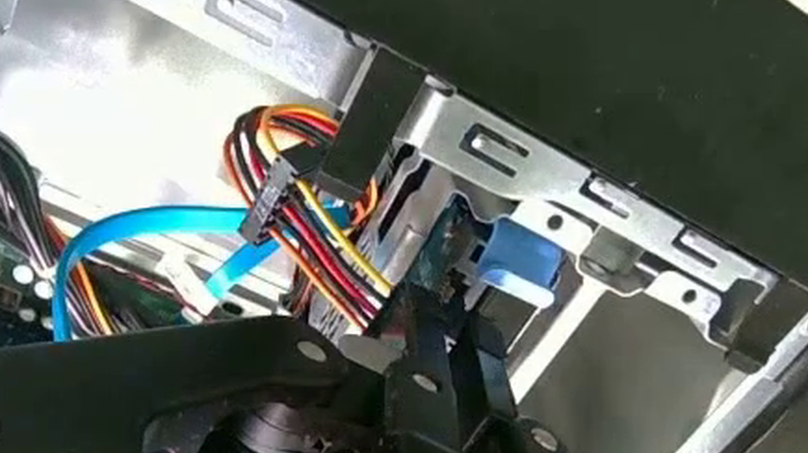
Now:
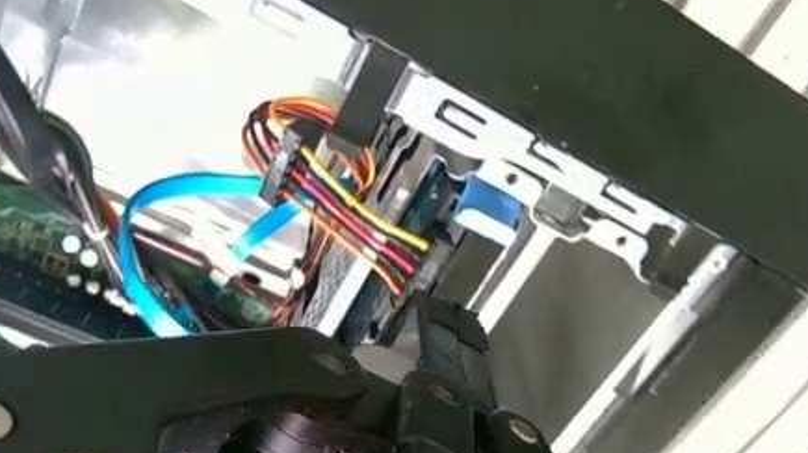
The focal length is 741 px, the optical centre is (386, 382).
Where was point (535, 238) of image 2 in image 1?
[580, 295]
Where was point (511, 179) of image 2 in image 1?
[554, 223]
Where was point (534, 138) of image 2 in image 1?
[589, 174]
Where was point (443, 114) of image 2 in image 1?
[470, 143]
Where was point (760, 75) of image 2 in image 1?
out of view
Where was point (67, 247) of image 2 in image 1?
[19, 278]
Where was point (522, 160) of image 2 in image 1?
[572, 201]
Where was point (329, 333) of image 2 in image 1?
hidden
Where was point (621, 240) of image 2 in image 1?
[689, 295]
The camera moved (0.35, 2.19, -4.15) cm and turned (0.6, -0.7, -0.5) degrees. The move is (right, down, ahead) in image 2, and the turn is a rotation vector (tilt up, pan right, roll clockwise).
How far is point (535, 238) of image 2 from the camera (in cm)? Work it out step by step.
Same point in image 1: (580, 295)
Lens distortion: small
With the camera's turn undone = (580, 295) rotated by (-0.6, 0.7, 0.5) degrees = (590, 304)
Parallax in y = 304 − 238 = 66 px
Pixels from centre = 304 − 382 = -78 px
Depth = (focal length × move down − pixels from centre × move ahead) / parallax = (741 × 2.19 − (-78) × (-4.15)) / 66 = (1622.79 − 323.7) / 66 = 1299.09 / 66 = 19.7 cm
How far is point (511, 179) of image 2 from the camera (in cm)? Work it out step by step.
Same point in image 1: (554, 223)
Lens distortion: small
With the camera's turn undone = (554, 223) rotated by (-0.6, 0.7, 0.5) degrees = (565, 232)
Parallax in x = 565 − 511 = 54 px
Pixels from centre = 565 − 386 = 179 px
Depth = (focal length × move right − pixels from centre × move ahead) / parallax = (741 × 0.35 − 179 × (-4.15)) / 54 = (259.35 − (-742.85)) / 54 = 1002.2 / 54 = 18.6 cm
